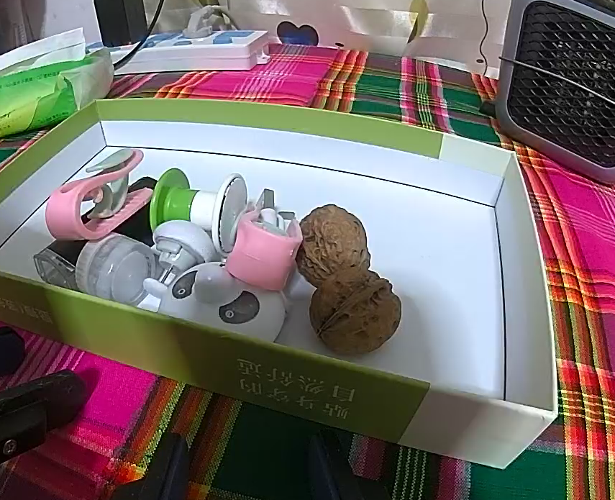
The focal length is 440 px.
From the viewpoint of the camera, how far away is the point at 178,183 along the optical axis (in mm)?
180

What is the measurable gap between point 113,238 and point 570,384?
0.18 m

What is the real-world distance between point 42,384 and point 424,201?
188mm

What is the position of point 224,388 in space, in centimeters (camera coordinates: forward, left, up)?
(13.0, 2.5, -4.3)

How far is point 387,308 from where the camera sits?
0.458 ft

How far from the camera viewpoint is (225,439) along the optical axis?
0.12 m

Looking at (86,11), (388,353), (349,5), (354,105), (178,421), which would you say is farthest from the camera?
(86,11)

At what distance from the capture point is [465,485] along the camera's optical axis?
4.47 inches

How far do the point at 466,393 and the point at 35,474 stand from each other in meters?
0.13

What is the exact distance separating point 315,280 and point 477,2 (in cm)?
39.2

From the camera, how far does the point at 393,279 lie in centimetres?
17.8

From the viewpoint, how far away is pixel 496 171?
0.21m

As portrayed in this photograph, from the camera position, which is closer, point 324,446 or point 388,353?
point 324,446

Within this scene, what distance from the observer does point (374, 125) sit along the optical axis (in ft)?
0.70

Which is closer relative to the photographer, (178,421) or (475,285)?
(178,421)

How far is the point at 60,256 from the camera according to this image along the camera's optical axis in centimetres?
15.1

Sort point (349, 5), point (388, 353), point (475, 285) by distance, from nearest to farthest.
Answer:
point (388, 353), point (475, 285), point (349, 5)

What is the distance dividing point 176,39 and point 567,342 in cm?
42.9

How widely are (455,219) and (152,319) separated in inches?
6.09

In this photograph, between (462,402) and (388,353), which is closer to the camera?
(462,402)

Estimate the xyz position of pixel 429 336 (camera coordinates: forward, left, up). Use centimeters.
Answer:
(15.6, -4.5, -3.0)

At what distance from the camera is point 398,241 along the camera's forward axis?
196 mm

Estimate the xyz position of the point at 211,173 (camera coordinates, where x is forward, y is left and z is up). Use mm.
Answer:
(234, 51, 42)
